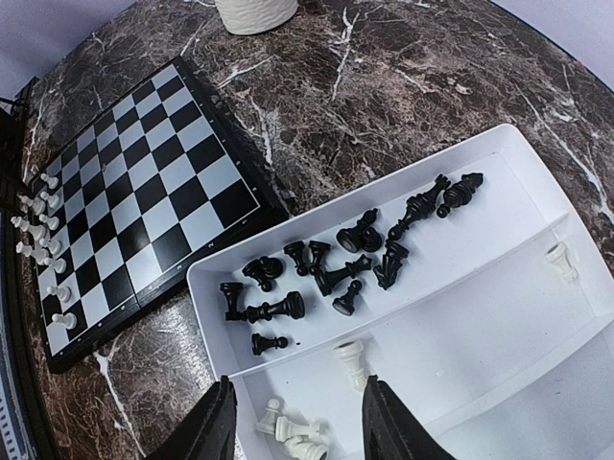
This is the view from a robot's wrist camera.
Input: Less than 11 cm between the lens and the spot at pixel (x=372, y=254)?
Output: no
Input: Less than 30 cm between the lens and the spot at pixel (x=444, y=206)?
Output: yes
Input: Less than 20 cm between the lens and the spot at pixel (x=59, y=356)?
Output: no
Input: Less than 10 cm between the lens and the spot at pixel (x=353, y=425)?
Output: no
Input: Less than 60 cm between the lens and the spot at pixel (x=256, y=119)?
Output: yes
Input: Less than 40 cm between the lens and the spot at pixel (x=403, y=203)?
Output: yes
